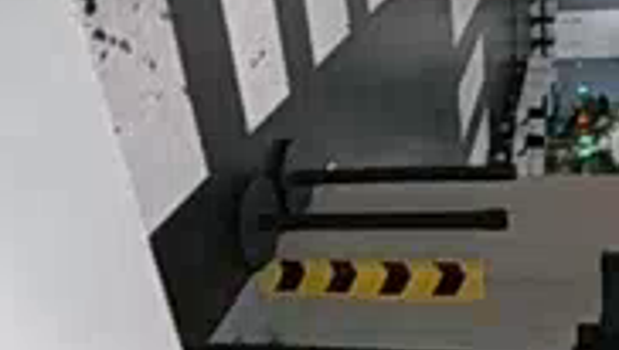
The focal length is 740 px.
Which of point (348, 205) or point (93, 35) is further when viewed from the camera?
point (348, 205)

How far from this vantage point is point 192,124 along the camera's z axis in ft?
7.481

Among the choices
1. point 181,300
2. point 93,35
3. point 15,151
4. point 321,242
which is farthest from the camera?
point 321,242

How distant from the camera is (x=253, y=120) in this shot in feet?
8.782

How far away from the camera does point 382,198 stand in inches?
125.69

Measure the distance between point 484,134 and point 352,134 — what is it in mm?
5213

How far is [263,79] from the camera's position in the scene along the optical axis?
8.970 feet

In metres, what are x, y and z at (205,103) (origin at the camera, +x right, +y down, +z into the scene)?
(-0.307, -0.221, 2.351)

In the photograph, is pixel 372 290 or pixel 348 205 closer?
pixel 372 290

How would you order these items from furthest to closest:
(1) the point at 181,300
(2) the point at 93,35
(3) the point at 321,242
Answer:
(3) the point at 321,242, (1) the point at 181,300, (2) the point at 93,35

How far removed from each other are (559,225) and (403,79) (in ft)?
7.375

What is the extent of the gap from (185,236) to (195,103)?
0.397 m

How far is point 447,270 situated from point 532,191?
0.703 m

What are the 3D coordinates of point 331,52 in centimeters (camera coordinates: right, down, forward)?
(11.3, -57.0, 345.4)

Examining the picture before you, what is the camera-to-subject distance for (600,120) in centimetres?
1013.8

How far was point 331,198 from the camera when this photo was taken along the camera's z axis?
322.9 centimetres

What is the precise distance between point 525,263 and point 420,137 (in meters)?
2.842

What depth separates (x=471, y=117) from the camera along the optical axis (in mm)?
7478

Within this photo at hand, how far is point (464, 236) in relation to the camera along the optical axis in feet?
8.894

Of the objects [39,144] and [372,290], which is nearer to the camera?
[39,144]

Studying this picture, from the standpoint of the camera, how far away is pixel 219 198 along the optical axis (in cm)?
243.4

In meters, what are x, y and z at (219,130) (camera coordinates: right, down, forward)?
(-0.275, -0.142, 2.429)

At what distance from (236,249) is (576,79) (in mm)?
12455
